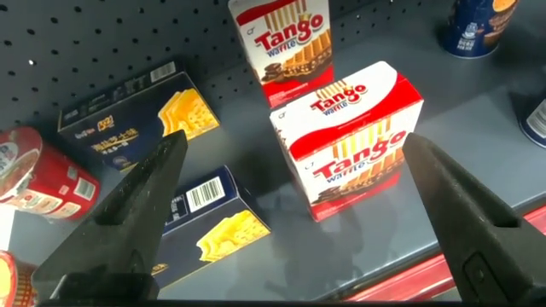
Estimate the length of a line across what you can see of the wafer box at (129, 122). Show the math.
True span ≈ 16.1 cm
Endpoints: (78, 147), (197, 90)
Span in pixels = sqrt((197 - 78)^2 + (147 - 90)^2) = 132 px
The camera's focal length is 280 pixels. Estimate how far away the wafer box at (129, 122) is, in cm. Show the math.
Depth = focal length * true span / span in pixels = 280 * 16.1 / 132 = 34.2 cm
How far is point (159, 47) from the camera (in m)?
0.324
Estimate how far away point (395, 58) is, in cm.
38.7
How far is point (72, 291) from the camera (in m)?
0.058
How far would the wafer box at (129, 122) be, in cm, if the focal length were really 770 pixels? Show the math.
Depth = focal length * true span / span in pixels = 770 * 16.1 / 132 = 93.9 cm
